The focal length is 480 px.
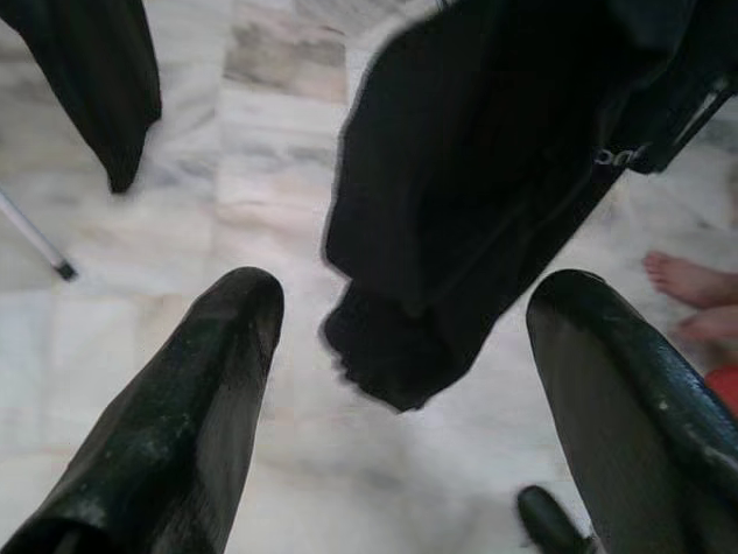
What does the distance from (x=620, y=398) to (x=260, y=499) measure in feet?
2.448

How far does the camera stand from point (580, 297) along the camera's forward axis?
3.38 inches

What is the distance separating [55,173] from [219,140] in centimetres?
33.3

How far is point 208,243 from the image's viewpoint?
0.907m

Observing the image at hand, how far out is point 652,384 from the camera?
63mm

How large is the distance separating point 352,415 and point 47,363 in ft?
1.700

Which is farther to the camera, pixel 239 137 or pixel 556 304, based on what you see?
pixel 239 137

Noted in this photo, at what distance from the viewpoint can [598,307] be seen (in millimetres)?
81

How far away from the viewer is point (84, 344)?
0.808 metres

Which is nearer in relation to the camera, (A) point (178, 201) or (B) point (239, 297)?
(B) point (239, 297)

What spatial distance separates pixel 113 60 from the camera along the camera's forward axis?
820 millimetres

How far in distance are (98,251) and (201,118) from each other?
0.385 m

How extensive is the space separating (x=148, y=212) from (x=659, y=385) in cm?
99.9

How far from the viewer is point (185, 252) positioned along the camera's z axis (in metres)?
0.894

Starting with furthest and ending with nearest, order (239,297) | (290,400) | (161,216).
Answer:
(161,216), (290,400), (239,297)

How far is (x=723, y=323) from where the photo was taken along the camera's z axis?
0.817 meters

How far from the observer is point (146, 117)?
0.984 meters

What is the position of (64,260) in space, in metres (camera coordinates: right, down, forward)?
(-0.542, -0.029, 0.843)

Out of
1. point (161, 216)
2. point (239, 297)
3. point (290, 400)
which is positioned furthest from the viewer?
point (161, 216)

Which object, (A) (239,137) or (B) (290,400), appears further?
(A) (239,137)

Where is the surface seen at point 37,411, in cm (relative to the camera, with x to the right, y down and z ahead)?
(-52.6, 21.3, 75.2)

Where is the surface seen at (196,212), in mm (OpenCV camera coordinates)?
(-342, -127, 939)

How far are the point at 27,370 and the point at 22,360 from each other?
2.1 cm
